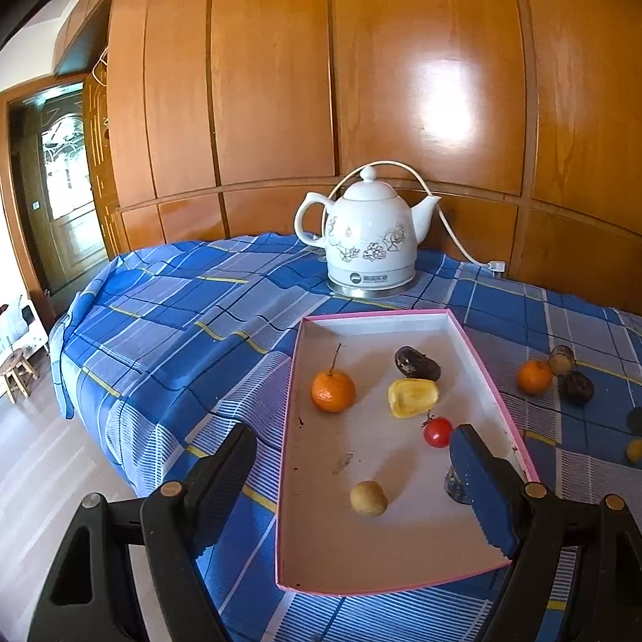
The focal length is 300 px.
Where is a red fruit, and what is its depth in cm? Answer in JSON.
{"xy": [438, 428], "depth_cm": 23.7}
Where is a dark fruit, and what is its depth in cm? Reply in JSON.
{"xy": [413, 364], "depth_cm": 28.9}
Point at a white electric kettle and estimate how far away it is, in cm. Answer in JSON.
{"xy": [372, 235], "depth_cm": 41.7}
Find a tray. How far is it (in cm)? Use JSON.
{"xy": [427, 540], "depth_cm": 18.1}
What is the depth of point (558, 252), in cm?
47.4
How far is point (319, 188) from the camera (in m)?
0.625
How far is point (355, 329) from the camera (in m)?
0.382
